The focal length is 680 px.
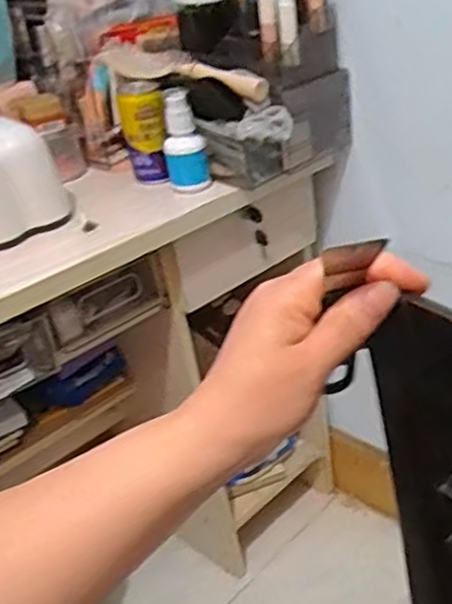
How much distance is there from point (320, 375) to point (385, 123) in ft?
2.356

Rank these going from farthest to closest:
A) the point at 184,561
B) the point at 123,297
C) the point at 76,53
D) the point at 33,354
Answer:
the point at 184,561 → the point at 76,53 → the point at 123,297 → the point at 33,354

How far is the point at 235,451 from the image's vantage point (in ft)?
1.065

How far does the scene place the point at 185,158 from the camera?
91.0cm

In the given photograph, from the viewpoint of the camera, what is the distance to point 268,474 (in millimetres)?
1232

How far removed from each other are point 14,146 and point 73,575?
0.614m

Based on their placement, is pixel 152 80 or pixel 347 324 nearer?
pixel 347 324

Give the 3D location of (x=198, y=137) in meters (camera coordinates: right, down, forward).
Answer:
(-0.030, -0.203, 0.895)

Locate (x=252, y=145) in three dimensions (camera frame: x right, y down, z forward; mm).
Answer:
(36, -189, 858)

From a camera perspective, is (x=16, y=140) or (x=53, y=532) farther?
(x=16, y=140)

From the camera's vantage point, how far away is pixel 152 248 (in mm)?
828

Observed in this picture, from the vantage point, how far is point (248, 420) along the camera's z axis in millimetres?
319

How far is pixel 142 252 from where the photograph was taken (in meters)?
0.823

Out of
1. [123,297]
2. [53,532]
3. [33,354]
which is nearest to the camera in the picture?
[53,532]

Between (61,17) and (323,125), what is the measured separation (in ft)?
1.195

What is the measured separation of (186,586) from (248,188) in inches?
29.18

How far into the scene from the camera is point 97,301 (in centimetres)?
86.4

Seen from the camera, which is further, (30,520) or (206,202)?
(206,202)

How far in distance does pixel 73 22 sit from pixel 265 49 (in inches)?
10.64

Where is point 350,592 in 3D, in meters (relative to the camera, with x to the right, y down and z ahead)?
(0.221, 0.522, 1.168)

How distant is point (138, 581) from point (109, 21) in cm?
91.4

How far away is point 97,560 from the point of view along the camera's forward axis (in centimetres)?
31.7

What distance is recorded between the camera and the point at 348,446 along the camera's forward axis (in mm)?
1308
